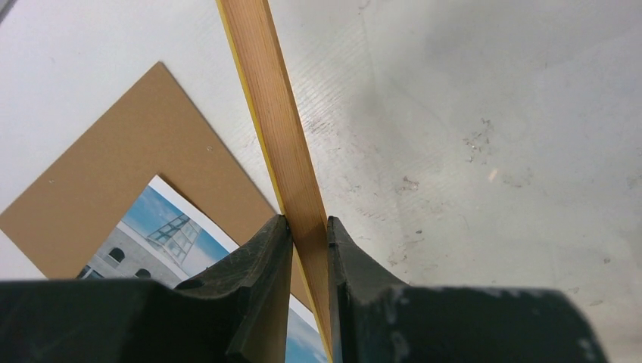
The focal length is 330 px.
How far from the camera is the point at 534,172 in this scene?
27.4 centimetres

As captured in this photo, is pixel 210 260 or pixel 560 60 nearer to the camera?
pixel 560 60

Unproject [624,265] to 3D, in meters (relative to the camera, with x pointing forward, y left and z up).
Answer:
(0.285, -0.270, -0.070)

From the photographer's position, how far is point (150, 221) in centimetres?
34.6

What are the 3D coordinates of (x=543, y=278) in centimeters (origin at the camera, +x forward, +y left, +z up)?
(30.2, -20.9, -8.7)

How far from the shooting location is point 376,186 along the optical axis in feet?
0.99

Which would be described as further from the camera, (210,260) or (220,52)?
(210,260)

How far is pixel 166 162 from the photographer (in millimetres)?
324

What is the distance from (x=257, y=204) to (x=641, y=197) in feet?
1.09

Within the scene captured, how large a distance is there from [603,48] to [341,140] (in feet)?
0.68

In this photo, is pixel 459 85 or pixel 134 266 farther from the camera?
pixel 134 266

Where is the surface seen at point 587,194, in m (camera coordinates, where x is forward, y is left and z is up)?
(0.272, -0.226, -0.008)

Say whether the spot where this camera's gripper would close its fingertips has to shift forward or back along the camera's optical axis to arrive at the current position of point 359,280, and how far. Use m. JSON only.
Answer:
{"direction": "back", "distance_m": 0.072}

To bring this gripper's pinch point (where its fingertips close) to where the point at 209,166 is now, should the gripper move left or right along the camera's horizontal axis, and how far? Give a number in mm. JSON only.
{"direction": "left", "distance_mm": 102}

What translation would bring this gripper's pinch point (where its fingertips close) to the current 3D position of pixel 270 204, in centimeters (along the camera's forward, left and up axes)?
(17.4, 4.3, -0.2)

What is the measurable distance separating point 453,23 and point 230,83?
19.0cm

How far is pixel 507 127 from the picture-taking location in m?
0.27

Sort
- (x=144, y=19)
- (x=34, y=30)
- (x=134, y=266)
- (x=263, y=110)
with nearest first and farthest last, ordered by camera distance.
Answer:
(x=263, y=110) < (x=144, y=19) < (x=34, y=30) < (x=134, y=266)

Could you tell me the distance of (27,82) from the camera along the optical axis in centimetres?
32.5

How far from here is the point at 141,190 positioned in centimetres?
33.9

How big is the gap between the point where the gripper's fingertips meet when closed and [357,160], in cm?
15.7

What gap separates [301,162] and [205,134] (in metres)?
0.21

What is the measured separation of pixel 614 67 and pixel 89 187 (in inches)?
19.23

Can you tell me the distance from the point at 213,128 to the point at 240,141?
0.092ft

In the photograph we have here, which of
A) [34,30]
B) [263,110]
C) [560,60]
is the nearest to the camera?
[263,110]

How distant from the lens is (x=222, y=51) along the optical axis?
28.4 centimetres

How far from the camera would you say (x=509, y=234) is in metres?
0.29
